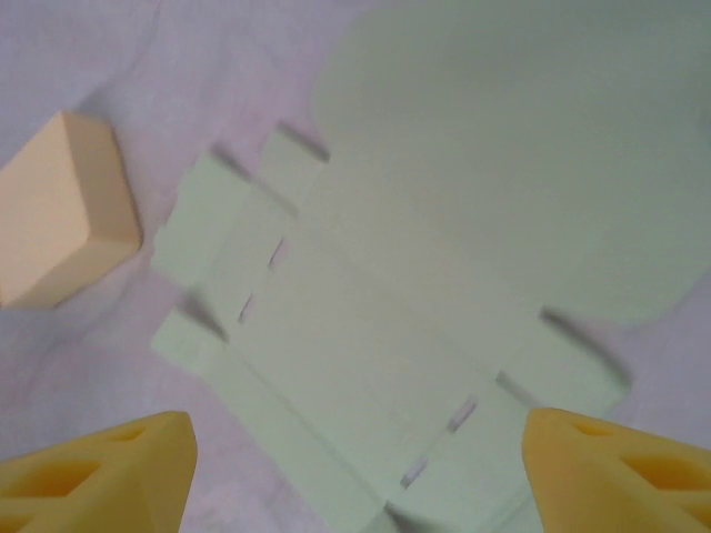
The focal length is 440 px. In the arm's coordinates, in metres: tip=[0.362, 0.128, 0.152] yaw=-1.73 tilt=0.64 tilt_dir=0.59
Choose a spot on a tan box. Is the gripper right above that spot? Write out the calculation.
Tan box: pixel (70, 227)
Where the gripper would land: (484, 336)
Gap right in the picture ≈ -0.283 m
Gap up in the picture ≈ 0.067 m
Picture right, in the arm's axes = (cos(yaw), sin(yaw)) = (cos(-1.73), sin(-1.73)) = (-0.159, -0.987)
Picture up, in the arm's axes = (-sin(yaw), cos(yaw)) = (0.987, -0.159)
Move = gap right · picture right + gap up · picture up = -0.283 · (-0.159, -0.987) + 0.067 · (0.987, -0.159) = (0.111, 0.269) m
Target = tip + move = (0.362, 0.128) + (0.111, 0.269) = (0.473, 0.397) m
Distance to move = √(0.111² + 0.269²) = 0.291 m
Lined up (within 0.02 m)? 0.291 ≥ 0.02, so no
